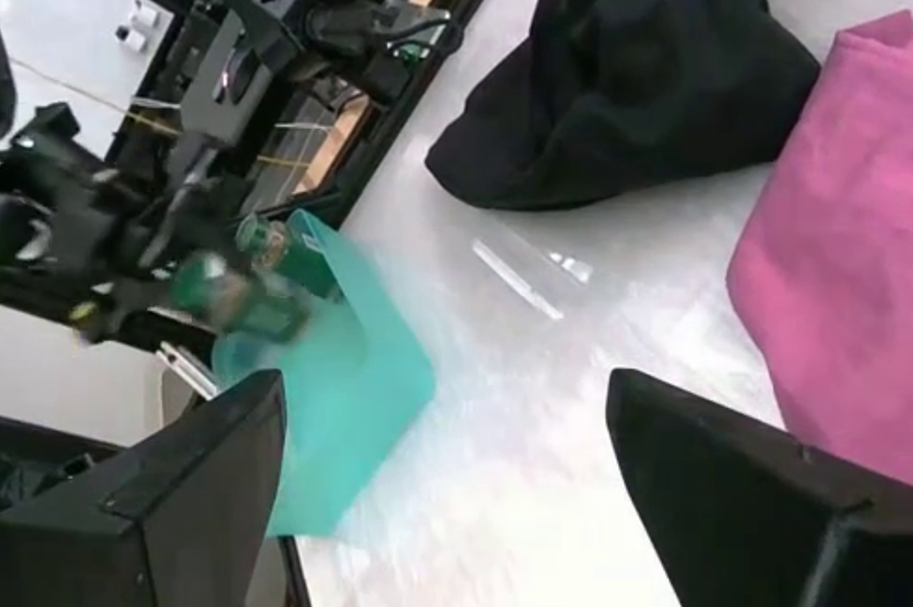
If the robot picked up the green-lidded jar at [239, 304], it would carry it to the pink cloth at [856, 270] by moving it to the right in the frame.
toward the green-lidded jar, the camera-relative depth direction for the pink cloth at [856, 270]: farther
